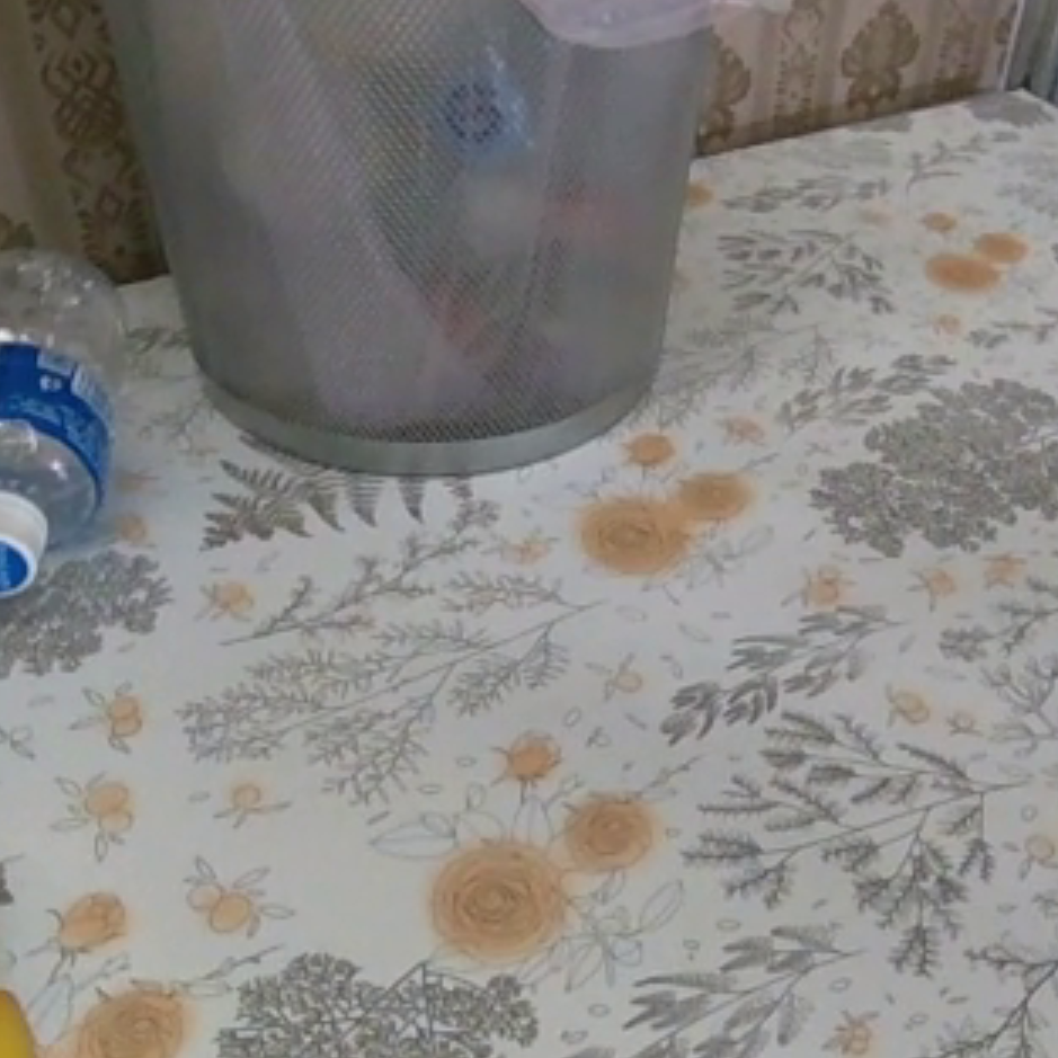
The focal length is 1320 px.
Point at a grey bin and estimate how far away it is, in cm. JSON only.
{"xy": [420, 201], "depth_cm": 45.1}
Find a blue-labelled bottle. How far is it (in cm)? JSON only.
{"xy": [15, 430], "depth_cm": 44.8}
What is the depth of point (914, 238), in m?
0.72
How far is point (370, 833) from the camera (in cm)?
40.7
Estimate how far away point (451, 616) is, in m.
0.48
